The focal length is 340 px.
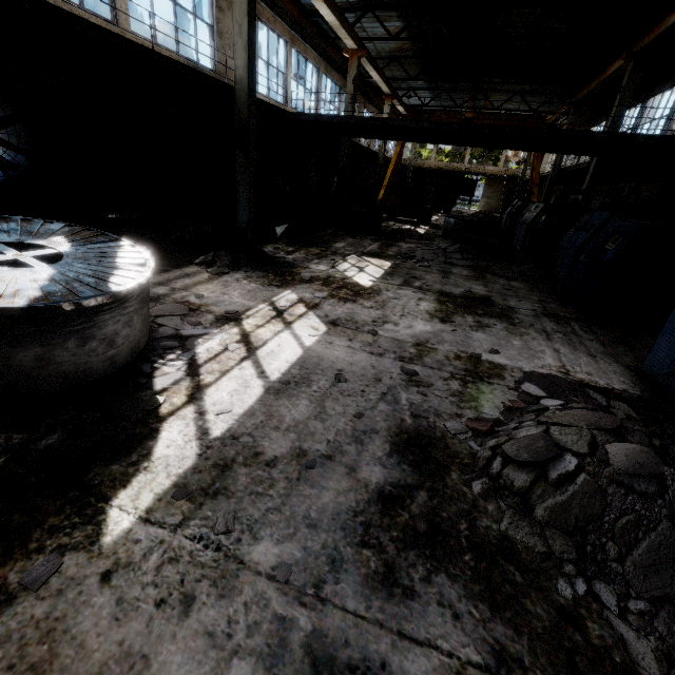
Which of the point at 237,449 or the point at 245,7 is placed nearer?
the point at 237,449

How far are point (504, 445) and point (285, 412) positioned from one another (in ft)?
5.97

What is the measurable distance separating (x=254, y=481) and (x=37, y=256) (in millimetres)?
2908

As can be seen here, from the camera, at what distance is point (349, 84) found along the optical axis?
1758cm

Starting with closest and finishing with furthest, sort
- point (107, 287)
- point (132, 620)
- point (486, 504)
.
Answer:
point (132, 620)
point (486, 504)
point (107, 287)

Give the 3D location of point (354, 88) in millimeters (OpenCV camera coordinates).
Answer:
(909, -13026, 17625)

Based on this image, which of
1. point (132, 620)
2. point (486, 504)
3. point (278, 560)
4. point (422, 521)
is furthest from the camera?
point (486, 504)

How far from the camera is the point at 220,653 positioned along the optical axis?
1.49 metres

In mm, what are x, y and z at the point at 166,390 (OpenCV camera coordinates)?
(-1588, 493, 3127)

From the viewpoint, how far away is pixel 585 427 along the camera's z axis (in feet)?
8.36

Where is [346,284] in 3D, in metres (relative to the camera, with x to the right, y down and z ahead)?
(0.18, -1.08, 6.86)

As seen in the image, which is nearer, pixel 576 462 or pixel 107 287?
pixel 576 462

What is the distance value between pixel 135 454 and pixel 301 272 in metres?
5.41

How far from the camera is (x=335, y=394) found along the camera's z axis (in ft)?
11.0

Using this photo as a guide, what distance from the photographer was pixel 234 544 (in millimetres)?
1921

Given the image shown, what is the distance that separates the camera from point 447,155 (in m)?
55.8

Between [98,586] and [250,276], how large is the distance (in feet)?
18.3

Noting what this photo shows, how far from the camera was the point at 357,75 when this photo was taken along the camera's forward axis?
17.5 meters

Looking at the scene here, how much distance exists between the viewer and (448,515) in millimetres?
2238

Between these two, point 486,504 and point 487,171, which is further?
point 487,171

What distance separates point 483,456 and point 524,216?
15.3 m

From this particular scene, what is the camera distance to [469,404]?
343 centimetres

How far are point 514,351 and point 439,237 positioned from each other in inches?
443
